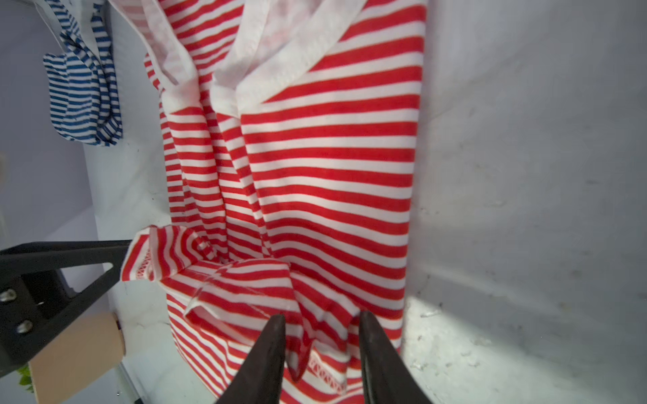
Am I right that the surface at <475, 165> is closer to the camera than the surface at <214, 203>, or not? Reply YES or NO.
YES
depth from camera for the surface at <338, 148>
10.0 centimetres
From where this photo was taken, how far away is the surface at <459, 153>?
8.5 centimetres
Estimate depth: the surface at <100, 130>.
29.2 centimetres
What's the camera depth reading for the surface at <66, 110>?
34.4 centimetres
